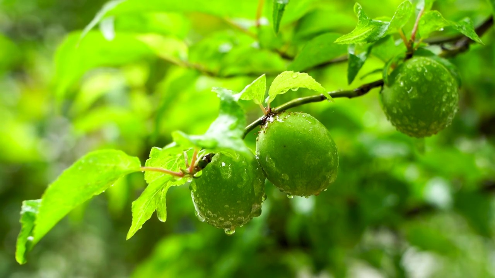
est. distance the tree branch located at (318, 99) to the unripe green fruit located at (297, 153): 37 millimeters
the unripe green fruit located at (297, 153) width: 35 millimeters
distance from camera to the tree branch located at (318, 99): 275 millimeters
